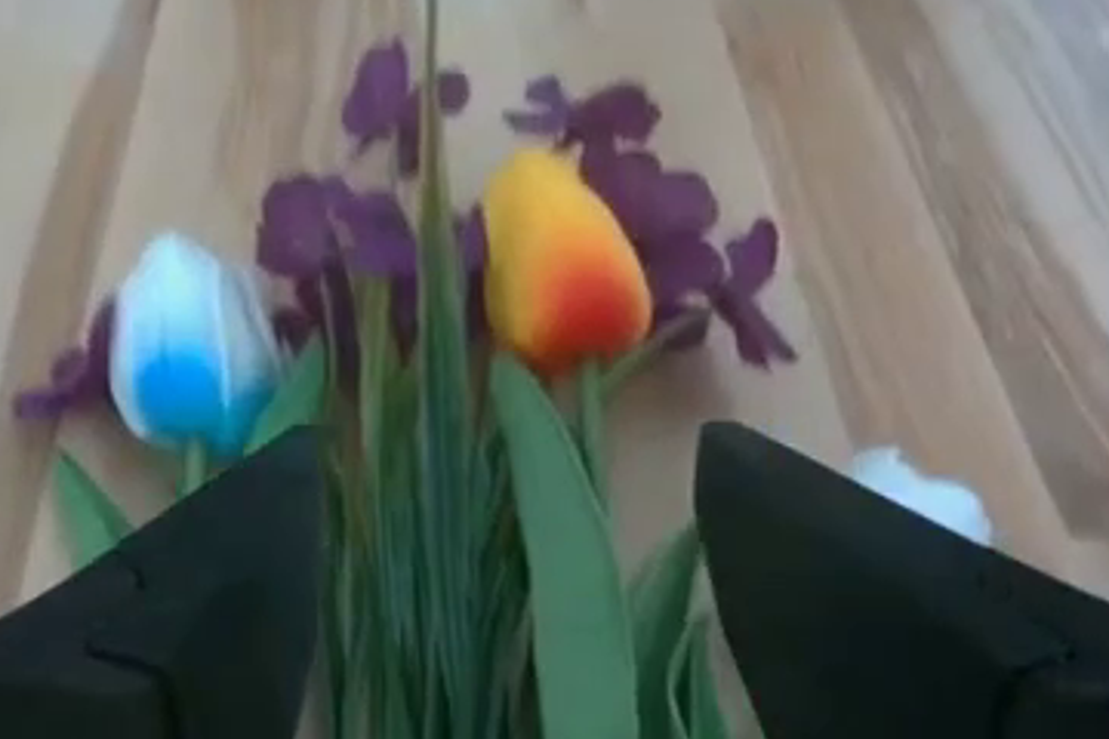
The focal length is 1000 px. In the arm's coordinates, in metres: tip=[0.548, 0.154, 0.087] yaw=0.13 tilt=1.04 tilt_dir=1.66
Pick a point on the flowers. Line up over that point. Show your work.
Flowers: at (448, 346)
Spot straight below the gripper: (447, 676)
Offset right in the image ≈ -0.001 m
Offset up in the image ≈ 0.053 m
Image right, in the arm's axes = (cos(yaw), sin(yaw)) = (cos(0.13), sin(0.13)) = (0.992, 0.130)
Image up, in the arm's axes = (-sin(yaw), cos(yaw)) = (-0.130, 0.992)
Move = offset right × image right + offset up × image up = -0.001 × (0.992, 0.130) + 0.053 × (-0.130, 0.992) = (-0.008, 0.052) m
New position = tip + move = (0.548, 0.154) + (-0.008, 0.052) = (0.540, 0.206) m
Length of the move = √((-0.008)² + 0.052²) = 0.053 m
Already lined up (within 0.02 m)? 0.053 ≥ 0.02, so no
